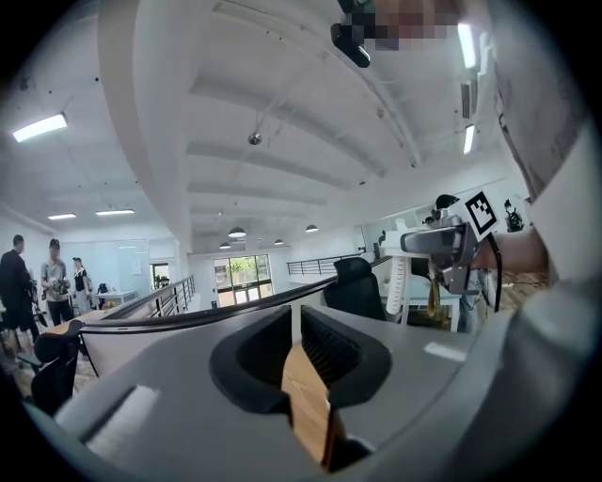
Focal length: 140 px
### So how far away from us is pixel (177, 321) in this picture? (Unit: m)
0.5

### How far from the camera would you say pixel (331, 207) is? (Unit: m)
6.4

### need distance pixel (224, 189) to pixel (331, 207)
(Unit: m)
4.5

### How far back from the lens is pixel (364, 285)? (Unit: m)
1.0

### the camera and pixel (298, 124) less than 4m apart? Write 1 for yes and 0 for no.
1

